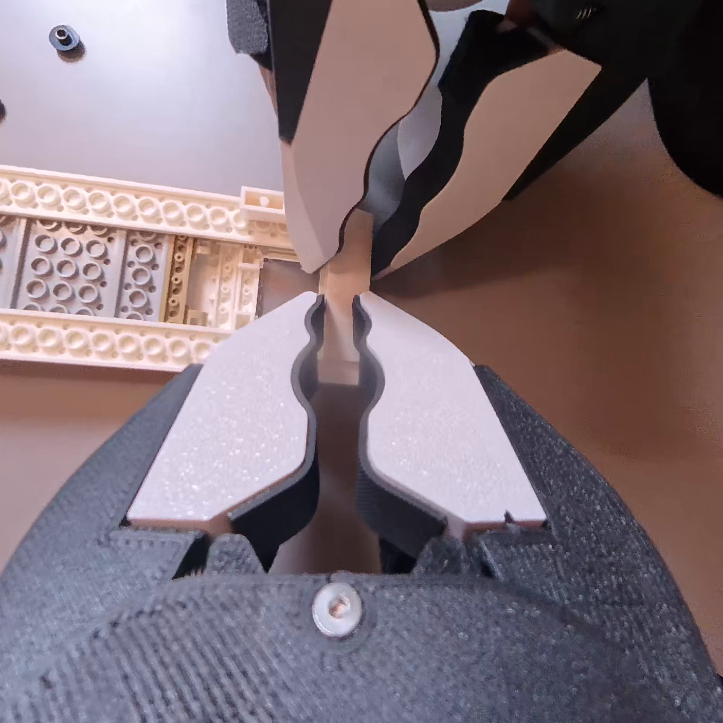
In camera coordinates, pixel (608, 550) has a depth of 6.5 cm.
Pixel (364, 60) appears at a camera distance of 8.7 cm.
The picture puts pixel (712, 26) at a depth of 17.5 cm.
